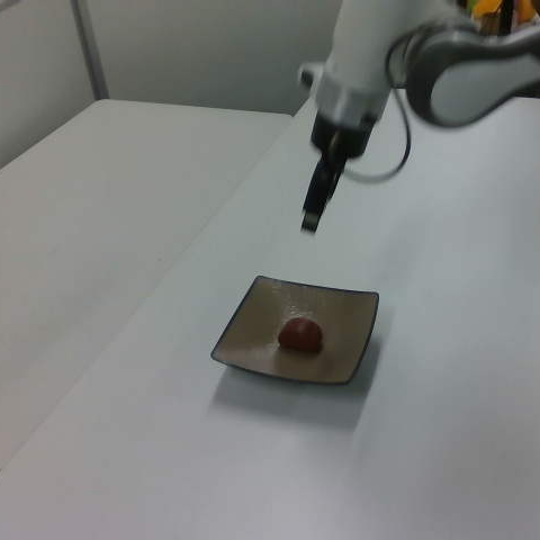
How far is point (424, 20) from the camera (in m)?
0.780
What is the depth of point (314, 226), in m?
0.938
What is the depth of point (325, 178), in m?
0.867
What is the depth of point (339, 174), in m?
0.909
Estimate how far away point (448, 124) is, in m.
0.761
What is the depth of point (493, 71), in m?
0.711
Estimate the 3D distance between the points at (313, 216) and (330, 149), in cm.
9.7
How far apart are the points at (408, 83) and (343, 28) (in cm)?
10.7
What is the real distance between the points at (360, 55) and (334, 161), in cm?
14.5
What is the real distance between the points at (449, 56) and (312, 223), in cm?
30.0
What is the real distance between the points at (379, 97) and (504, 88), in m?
0.155
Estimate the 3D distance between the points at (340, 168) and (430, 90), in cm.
20.8
